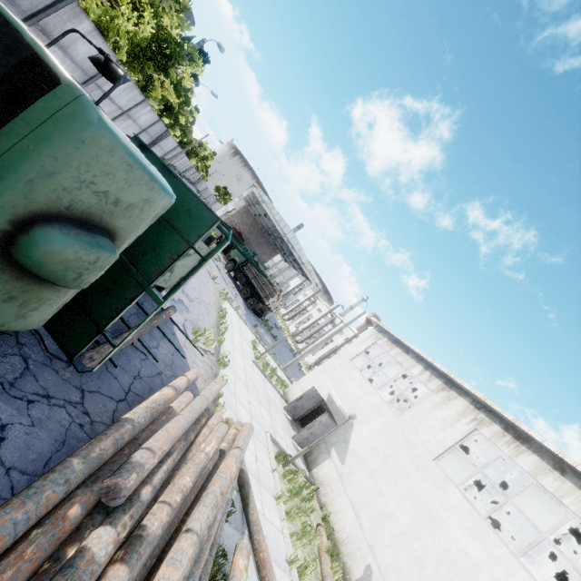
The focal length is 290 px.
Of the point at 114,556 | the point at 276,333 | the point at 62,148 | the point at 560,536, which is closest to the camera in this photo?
the point at 62,148

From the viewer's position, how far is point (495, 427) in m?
10.9

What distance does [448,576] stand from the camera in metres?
8.42

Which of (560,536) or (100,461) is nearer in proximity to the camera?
(100,461)

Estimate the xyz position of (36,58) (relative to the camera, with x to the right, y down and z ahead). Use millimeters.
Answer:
(-3004, -2746, 3439)

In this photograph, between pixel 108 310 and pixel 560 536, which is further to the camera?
pixel 560 536

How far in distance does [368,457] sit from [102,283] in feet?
41.4

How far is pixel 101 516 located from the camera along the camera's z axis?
3336 mm

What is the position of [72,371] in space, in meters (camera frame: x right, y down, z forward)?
(-3.81, 1.42, 5.07)

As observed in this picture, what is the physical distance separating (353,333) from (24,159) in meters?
55.0

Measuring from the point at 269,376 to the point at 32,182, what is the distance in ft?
56.2

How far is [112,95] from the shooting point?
947cm

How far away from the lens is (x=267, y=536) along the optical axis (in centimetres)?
733

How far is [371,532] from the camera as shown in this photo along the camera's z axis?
10.4m

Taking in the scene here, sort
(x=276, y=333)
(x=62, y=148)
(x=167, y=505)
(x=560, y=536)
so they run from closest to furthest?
(x=62, y=148) → (x=167, y=505) → (x=560, y=536) → (x=276, y=333)

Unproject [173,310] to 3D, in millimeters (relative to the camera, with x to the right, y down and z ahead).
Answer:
(-4038, 707, 10055)

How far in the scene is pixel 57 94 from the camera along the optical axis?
2.57 meters

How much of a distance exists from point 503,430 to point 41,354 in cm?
1390

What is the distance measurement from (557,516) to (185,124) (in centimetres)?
6385

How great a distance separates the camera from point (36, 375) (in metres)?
4.43

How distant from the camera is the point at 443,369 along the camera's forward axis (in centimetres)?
1377

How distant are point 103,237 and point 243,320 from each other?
19.8m
